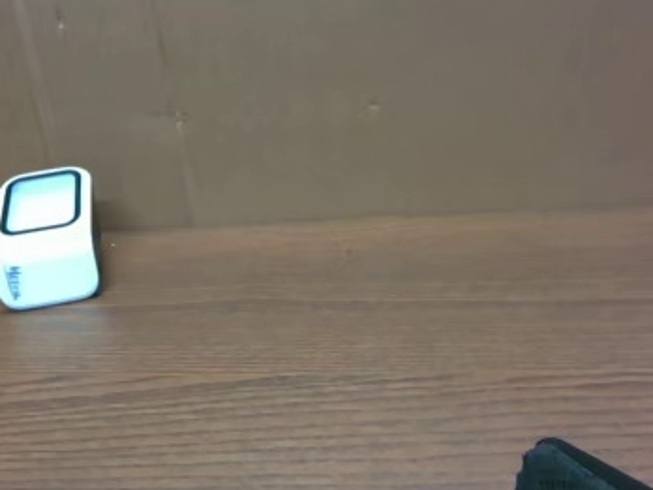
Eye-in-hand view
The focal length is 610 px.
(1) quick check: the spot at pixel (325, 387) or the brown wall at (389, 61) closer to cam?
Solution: spot at pixel (325, 387)
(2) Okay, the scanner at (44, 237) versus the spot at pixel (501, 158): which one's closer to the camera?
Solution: scanner at (44, 237)
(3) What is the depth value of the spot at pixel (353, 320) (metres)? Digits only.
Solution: 0.467
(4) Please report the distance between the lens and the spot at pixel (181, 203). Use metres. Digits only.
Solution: 0.636
